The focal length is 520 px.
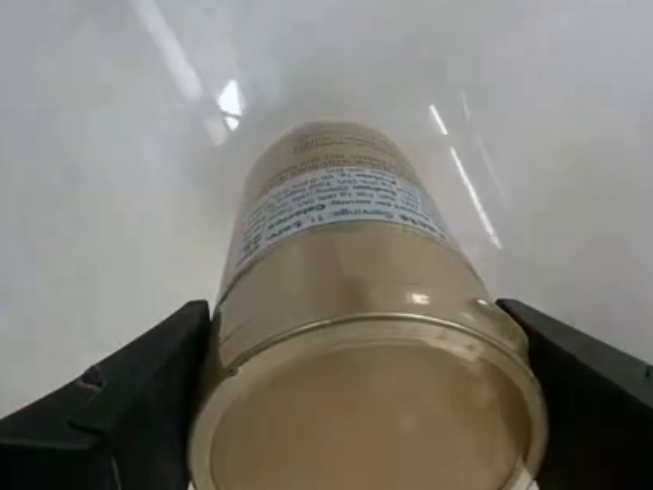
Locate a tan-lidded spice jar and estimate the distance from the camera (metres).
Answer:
[351, 277], 0.080 metres

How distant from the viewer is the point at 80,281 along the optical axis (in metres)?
0.262

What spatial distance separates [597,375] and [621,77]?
0.719ft

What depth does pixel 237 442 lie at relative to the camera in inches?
3.17

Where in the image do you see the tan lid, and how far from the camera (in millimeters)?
[367, 437], 82 millimeters

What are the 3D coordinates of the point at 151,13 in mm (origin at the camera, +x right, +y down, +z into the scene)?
(-79, -104, 231)

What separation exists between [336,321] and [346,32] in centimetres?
19.5

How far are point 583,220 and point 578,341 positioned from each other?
196 mm

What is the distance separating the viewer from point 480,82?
242 mm

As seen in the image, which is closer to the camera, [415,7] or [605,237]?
[415,7]

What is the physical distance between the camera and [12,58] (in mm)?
235

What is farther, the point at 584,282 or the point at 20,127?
the point at 584,282

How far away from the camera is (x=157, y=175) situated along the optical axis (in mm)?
250

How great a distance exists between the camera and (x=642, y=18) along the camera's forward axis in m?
0.237

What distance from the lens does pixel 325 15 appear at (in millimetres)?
233

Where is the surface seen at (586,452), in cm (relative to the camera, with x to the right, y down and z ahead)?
(3.8, 3.0, 7.6)

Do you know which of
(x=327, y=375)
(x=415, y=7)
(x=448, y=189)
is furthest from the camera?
(x=448, y=189)

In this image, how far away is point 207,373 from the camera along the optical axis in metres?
0.082

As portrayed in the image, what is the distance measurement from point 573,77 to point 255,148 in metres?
0.152
